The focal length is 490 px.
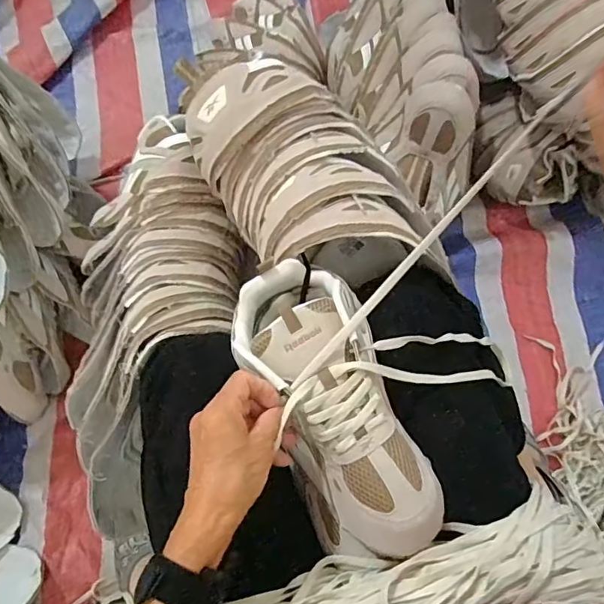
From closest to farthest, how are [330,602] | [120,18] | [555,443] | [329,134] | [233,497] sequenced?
[233,497] → [330,602] → [329,134] → [555,443] → [120,18]

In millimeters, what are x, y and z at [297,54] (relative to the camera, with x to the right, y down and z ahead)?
(-8, -383, 795)

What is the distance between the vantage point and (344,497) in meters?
0.375

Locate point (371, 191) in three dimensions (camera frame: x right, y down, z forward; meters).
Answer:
(0.063, -0.098, 0.451)

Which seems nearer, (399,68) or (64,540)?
(64,540)

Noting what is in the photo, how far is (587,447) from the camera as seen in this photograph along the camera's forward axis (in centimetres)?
68.4

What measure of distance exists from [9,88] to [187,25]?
40.7 centimetres

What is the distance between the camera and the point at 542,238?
0.797 m

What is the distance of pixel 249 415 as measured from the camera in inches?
14.83

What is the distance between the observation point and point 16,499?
626 mm

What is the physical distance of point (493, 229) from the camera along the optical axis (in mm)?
828

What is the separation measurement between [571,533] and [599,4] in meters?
0.593

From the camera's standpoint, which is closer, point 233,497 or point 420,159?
point 233,497

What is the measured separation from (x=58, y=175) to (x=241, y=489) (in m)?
0.556

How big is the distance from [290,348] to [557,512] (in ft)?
0.830

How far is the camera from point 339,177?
0.452 metres

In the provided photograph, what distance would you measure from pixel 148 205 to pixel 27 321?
255 mm

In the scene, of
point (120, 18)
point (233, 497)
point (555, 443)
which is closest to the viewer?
point (233, 497)

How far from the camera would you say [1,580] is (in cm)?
59.9

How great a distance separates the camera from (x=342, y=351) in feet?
1.293

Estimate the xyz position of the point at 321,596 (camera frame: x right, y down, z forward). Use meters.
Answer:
(0.015, 0.225, 0.352)

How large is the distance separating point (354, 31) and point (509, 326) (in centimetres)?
52.0

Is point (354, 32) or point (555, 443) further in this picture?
point (354, 32)
